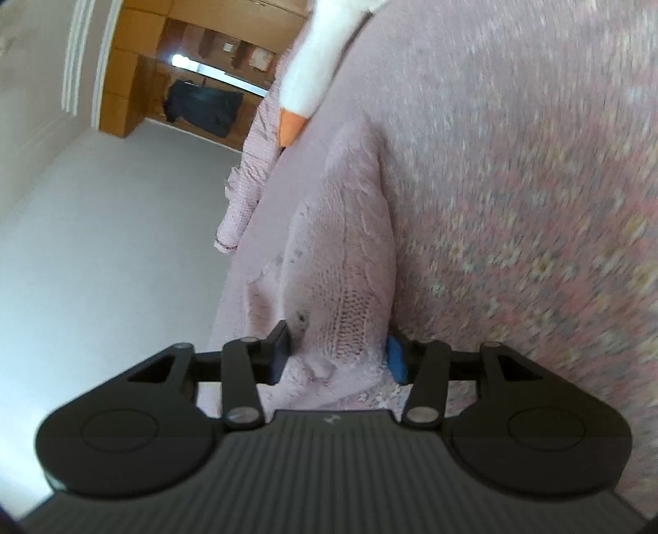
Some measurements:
Tell me: point (538, 235) or point (381, 103), which is nearer the camera?
point (538, 235)

What's the camera's distance to point (501, 180)?
119 millimeters

Answer this for the image: point (300, 24) closer to the camera than point (457, 150)?
no

I'm wondering how far point (457, 150) is from point (538, 235).
80 millimeters

From the camera, how far is point (422, 400)?
63 millimeters

How much distance separates the camera from point (272, 161)?
1070 millimeters

